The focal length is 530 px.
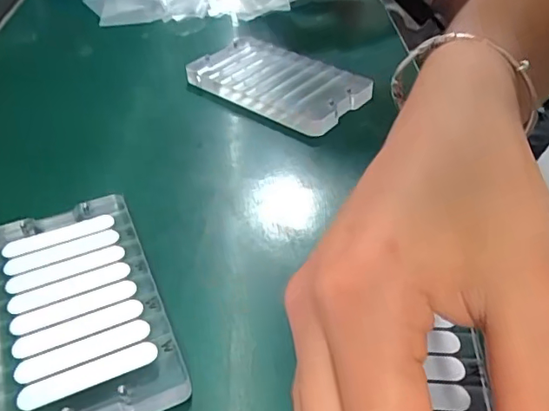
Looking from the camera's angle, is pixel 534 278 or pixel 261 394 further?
pixel 261 394

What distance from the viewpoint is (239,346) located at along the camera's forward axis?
8.96 inches

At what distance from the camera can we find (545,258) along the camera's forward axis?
12.6cm

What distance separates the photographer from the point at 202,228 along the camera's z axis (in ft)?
0.922

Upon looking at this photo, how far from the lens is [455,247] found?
0.414 feet

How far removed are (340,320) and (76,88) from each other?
0.345m

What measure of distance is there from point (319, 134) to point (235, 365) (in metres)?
0.171

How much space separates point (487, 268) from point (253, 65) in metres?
0.294

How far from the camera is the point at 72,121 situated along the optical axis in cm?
36.7

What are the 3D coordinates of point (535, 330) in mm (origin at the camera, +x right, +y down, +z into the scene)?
(62, 30, 123)

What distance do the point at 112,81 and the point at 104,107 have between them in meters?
0.033

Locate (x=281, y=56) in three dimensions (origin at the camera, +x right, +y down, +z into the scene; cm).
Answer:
(0.5, -11.1, 39.5)

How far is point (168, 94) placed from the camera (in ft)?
1.314

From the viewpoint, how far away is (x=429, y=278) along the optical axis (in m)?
0.119

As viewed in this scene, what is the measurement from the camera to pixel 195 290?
0.804ft

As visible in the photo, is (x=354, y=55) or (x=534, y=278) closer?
(x=534, y=278)

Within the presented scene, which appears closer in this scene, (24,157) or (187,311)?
(187,311)

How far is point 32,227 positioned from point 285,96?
179 mm

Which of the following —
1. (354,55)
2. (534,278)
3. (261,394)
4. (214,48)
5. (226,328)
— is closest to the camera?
(534,278)

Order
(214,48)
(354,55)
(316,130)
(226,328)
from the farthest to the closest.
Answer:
1. (214,48)
2. (354,55)
3. (316,130)
4. (226,328)

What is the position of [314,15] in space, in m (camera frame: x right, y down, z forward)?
(0.037, -0.174, 0.481)

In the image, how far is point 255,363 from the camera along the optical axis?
0.729 feet
